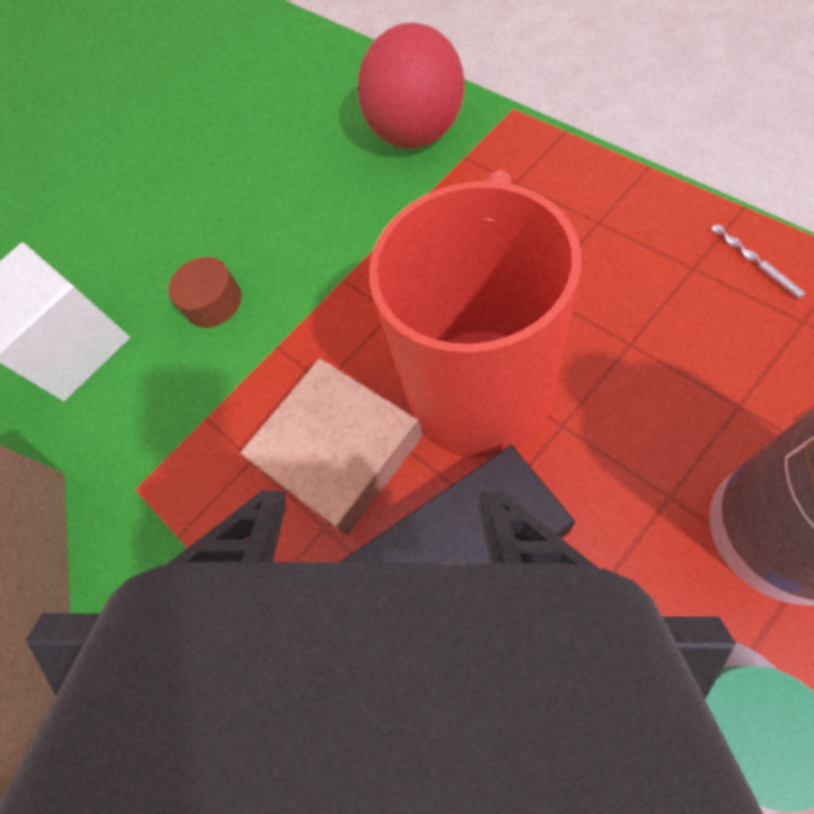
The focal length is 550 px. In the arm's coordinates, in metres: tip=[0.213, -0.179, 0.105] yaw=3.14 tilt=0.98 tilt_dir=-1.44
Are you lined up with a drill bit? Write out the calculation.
Drill bit: pixel (761, 264)
Going straight down, the gripper lands at: (431, 571)
Gap right in the picture ~ 0.173 m
Gap up in the picture ~ 0.154 m
Picture right, in the arm's axes = (cos(yaw), sin(yaw)) = (cos(3.14), sin(3.14)) = (-1.000, 0.002)
Picture up, in the arm's axes = (-sin(yaw), cos(yaw)) = (-0.002, -1.000)
Move = gap right * picture right + gap up * picture up = 0.173 * (-1.000, 0.002) + 0.154 * (-0.002, -1.000) = (-0.173, -0.154) m
Target = tip + move = (0.213, -0.179) + (-0.173, -0.154) = (0.040, -0.333) m
Length of the move = sqrt((-0.173)**2 + (-0.154)**2) = 0.232 m
Lined up (within 0.02 m)? 0.232 >= 0.02, so no
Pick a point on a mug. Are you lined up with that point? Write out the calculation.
Mug: pixel (477, 293)
Going straight down, the gripper lands at: (431, 571)
Gap right in the picture ~ 0.028 m
Gap up in the picture ~ 0.130 m
Picture right, in the arm's axes = (cos(yaw), sin(yaw)) = (cos(3.14), sin(3.14)) = (-1.000, 0.002)
Picture up, in the arm's axes = (-sin(yaw), cos(yaw)) = (-0.002, -1.000)
Move = gap right * picture right + gap up * picture up = 0.028 * (-1.000, 0.002) + 0.130 * (-0.002, -1.000) = (-0.028, -0.130) m
Target = tip + move = (0.213, -0.179) + (-0.028, -0.130) = (0.185, -0.309) m
Length of the move = sqrt((-0.028)**2 + (-0.130)**2) = 0.133 m
Lined up (within 0.02 m)? 0.133 >= 0.02, so no
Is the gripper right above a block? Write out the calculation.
Block: pixel (39, 324)
Going straight down, the gripper lands at: (431, 571)
Gap right in the picture ~ -0.207 m
Gap up in the picture ~ 0.133 m
Picture right, in the arm's axes = (cos(yaw), sin(yaw)) = (cos(3.14), sin(3.14)) = (-1.000, 0.002)
Picture up, in the arm's axes = (-sin(yaw), cos(yaw)) = (-0.002, -1.000)
Move = gap right * picture right + gap up * picture up = -0.207 * (-1.000, 0.002) + 0.133 * (-0.002, -1.000) = (0.207, -0.133) m
Target = tip + move = (0.213, -0.179) + (0.207, -0.133) = (0.420, -0.312) m
Length of the move = sqrt(0.207**2 + (-0.133)**2) = 0.246 m
Lined up (within 0.02 m)? 0.246 >= 0.02, so no
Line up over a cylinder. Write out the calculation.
Cylinder: pixel (204, 292)
Going straight down, the gripper lands at: (431, 571)
Gap right in the picture ~ -0.130 m
Gap up in the picture ~ 0.165 m
Picture right, in the arm's axes = (cos(yaw), sin(yaw)) = (cos(3.14), sin(3.14)) = (-1.000, 0.002)
Picture up, in the arm's axes = (-sin(yaw), cos(yaw)) = (-0.002, -1.000)
Move = gap right * picture right + gap up * picture up = -0.130 * (-1.000, 0.002) + 0.165 * (-0.002, -1.000) = (0.130, -0.165) m
Target = tip + move = (0.213, -0.179) + (0.130, -0.165) = (0.343, -0.344) m
Length of the move = sqrt(0.130**2 + (-0.165)**2) = 0.210 m
Lined up already (within 0.02 m)? 0.210 >= 0.02, so no
